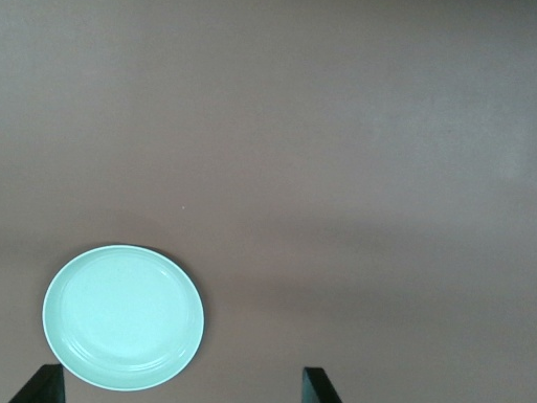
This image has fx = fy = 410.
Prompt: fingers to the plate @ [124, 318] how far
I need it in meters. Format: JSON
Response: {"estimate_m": 0.380}

